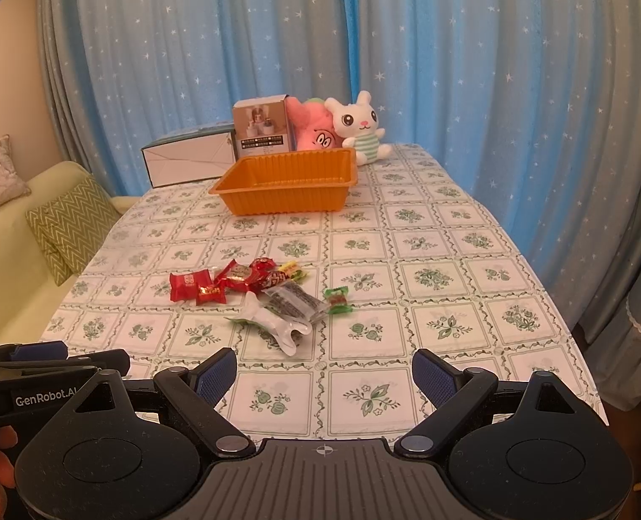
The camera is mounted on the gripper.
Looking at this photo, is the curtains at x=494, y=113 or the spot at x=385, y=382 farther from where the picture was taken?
The curtains at x=494, y=113
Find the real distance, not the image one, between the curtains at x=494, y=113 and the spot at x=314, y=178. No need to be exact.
0.64 m
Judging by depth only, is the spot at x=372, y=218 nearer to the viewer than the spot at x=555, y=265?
Yes
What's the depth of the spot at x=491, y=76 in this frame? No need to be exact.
0.75 m
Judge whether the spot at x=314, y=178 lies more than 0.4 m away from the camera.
Yes
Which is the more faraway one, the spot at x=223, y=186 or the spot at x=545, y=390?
The spot at x=223, y=186
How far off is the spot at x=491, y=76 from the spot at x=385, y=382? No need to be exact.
0.95 m
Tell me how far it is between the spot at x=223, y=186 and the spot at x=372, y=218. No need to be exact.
0.30 m
